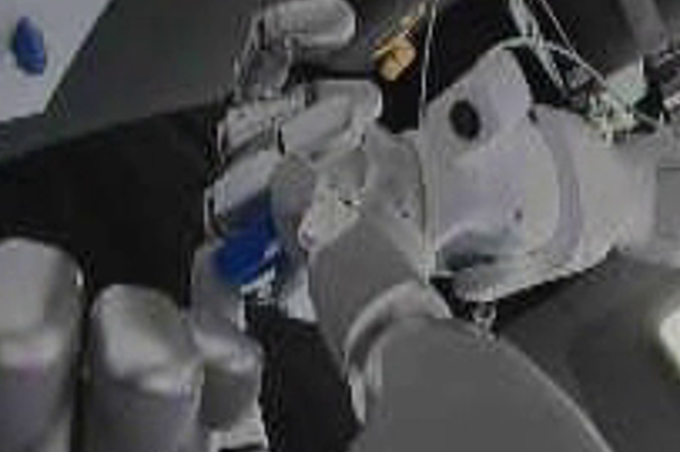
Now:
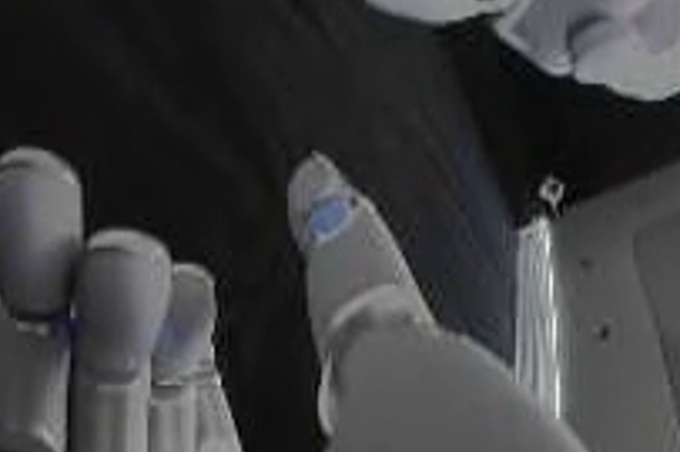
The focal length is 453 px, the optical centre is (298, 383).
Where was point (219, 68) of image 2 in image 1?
[138, 250]
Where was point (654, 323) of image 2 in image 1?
[598, 426]
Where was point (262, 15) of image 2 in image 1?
[183, 186]
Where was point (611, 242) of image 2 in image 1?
[546, 353]
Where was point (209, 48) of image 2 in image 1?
[128, 229]
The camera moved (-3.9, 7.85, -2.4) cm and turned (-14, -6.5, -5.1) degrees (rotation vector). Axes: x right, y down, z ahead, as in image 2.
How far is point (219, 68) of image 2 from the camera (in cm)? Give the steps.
Same point in image 1: (138, 250)
Lens distortion: too large to triangulate
Depth by eye ~ 93.6 cm
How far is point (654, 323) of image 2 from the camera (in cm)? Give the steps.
Same point in image 1: (598, 426)
Lens distortion: too large to triangulate
Depth by eye ~ 161.2 cm
